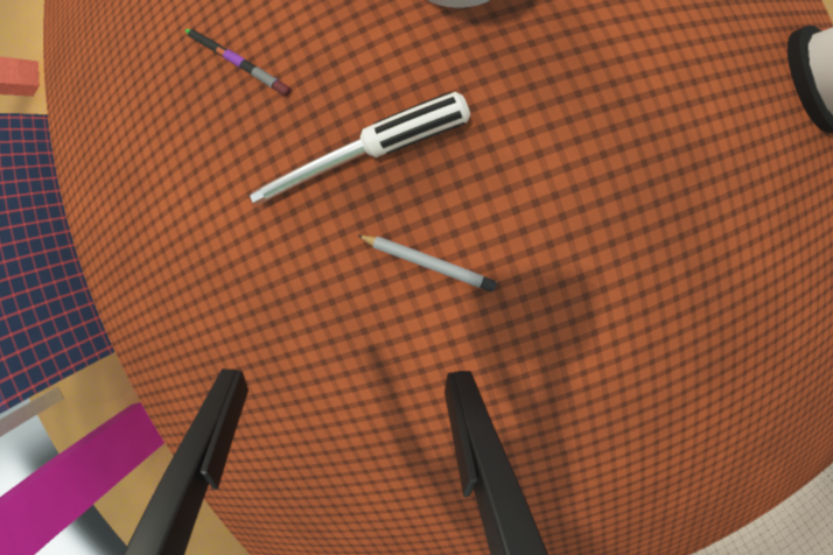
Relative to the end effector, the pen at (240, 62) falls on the left.
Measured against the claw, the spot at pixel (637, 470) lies right.
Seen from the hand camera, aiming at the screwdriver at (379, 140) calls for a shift up.
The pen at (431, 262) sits twelve centimetres from the gripper's fingertips.
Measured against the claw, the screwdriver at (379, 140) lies right.
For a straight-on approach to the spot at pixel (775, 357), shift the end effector thirty-four centimetres to the right and six centimetres down.
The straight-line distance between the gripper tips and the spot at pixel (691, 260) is twenty-three centimetres.
